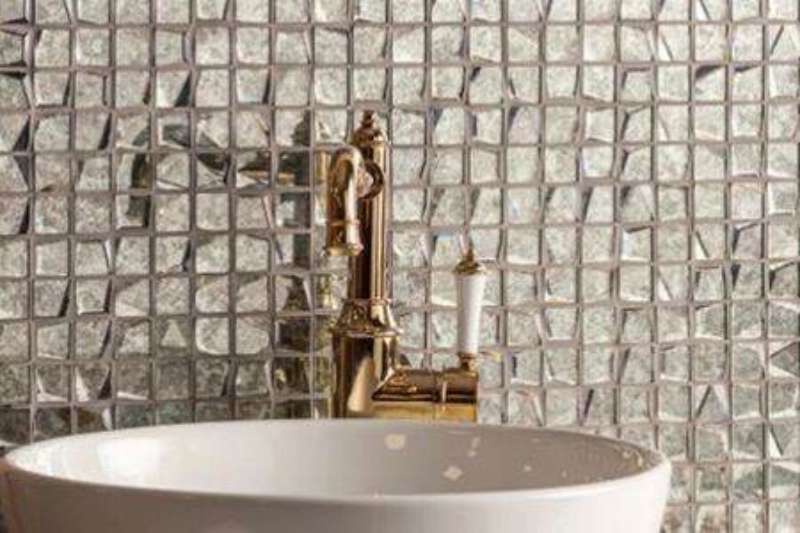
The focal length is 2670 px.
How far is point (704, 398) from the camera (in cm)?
180.6
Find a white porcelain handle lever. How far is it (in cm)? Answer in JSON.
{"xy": [468, 302], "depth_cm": 170.8}
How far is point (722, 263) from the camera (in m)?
1.807
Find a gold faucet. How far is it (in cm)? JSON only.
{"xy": [372, 301], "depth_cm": 169.0}
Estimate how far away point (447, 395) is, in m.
1.691
